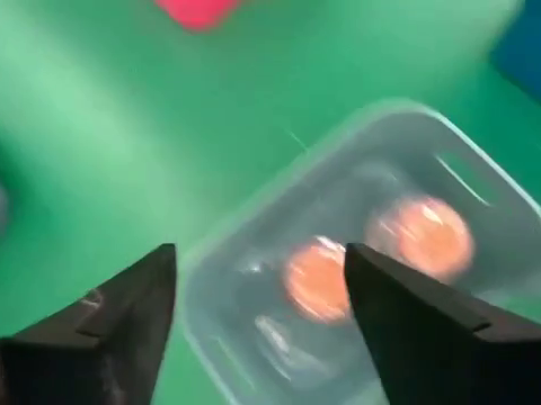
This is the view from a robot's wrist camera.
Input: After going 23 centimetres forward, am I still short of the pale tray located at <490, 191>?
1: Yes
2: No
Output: 2
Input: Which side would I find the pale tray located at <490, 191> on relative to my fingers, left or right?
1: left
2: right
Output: 2
